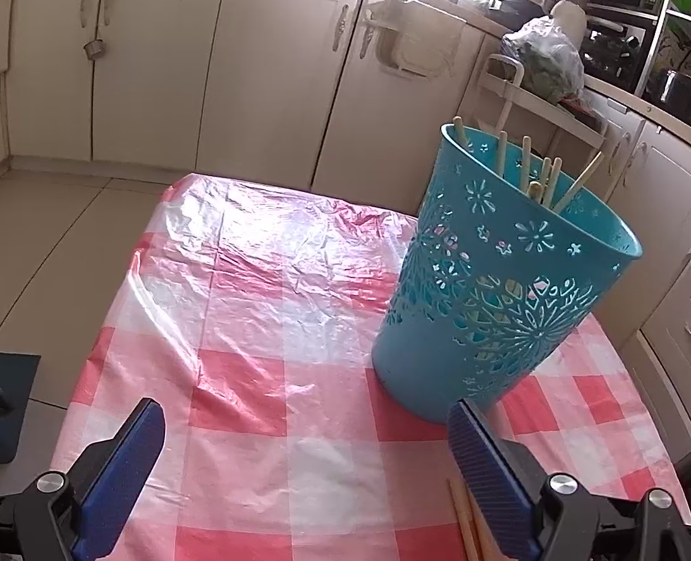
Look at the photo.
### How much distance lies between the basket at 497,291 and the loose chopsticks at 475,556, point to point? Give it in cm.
My estimate is 14.6cm.

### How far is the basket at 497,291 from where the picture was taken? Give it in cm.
Roughly 17.0cm from the viewpoint.

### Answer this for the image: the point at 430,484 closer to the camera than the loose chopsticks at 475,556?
no

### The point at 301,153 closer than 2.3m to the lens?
yes

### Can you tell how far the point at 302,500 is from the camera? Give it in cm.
Somewhere near 17.4cm.

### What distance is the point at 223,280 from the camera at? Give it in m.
Roughly 0.281m from the viewpoint.

